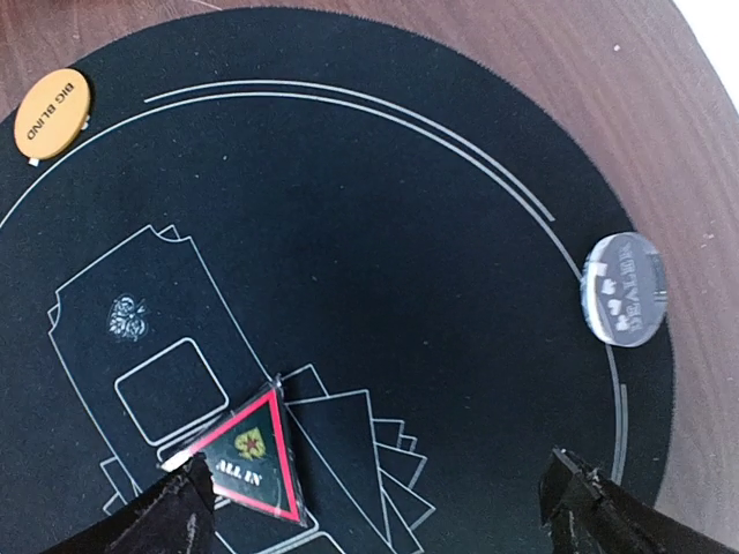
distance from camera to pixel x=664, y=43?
approx. 207 millimetres
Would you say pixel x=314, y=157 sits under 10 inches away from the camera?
yes
